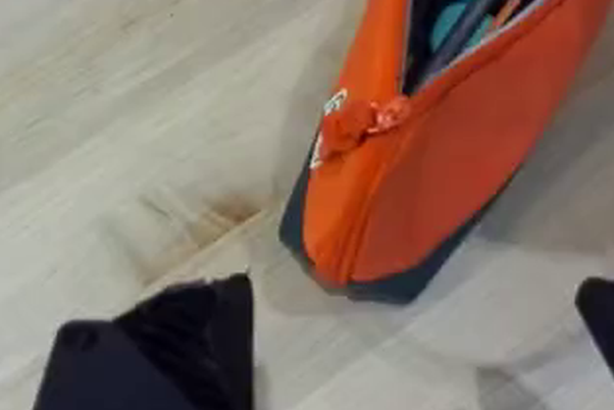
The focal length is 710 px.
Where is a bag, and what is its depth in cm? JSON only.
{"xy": [458, 97], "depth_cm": 30.0}
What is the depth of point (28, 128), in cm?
39.8
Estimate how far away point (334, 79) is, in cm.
40.3
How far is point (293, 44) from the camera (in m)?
0.413
